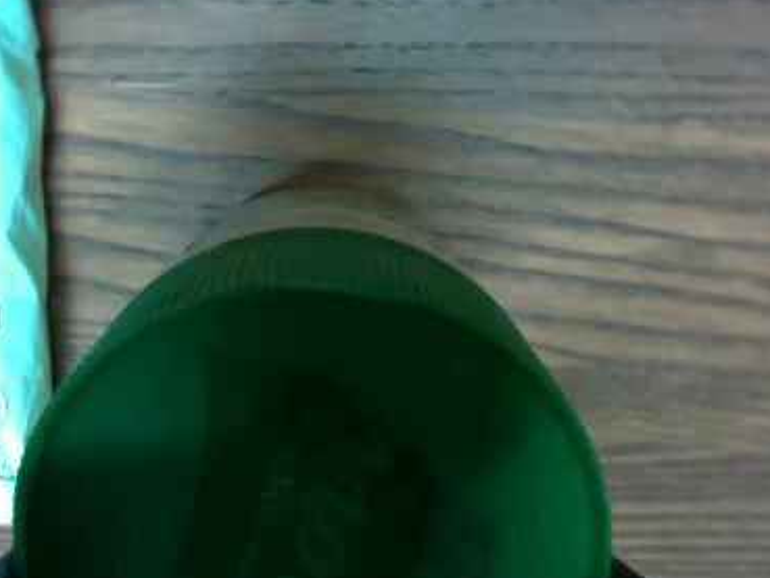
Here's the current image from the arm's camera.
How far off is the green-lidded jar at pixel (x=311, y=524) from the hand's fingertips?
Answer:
0.028 m.
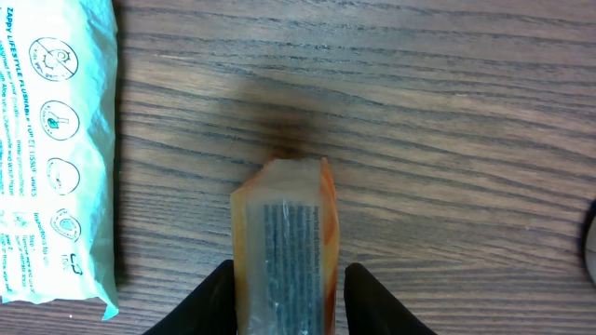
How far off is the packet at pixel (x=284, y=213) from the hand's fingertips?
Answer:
0.033 m.
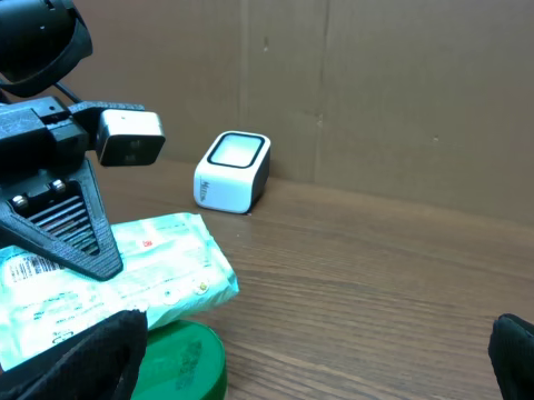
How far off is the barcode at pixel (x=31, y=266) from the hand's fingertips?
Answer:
0.187 m.
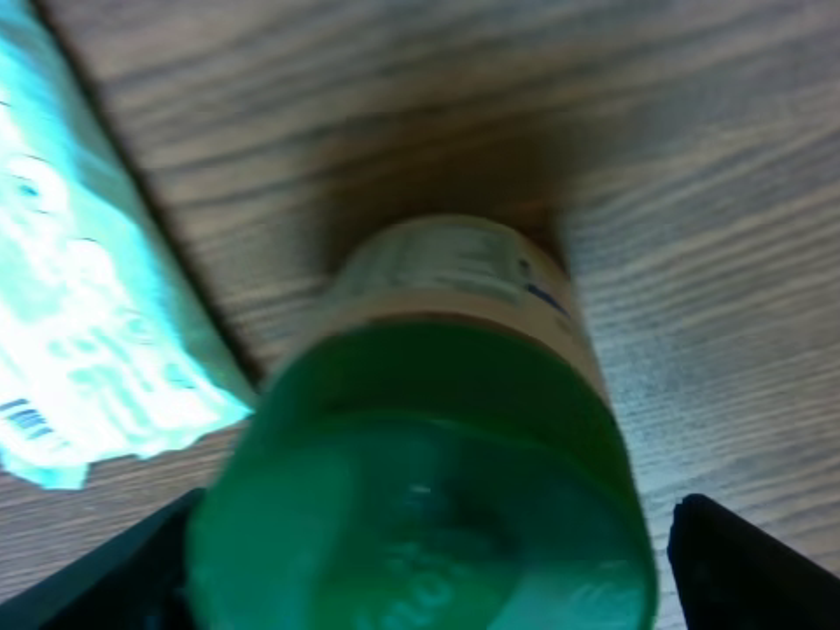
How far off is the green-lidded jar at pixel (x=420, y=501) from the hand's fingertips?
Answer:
0.030 m.
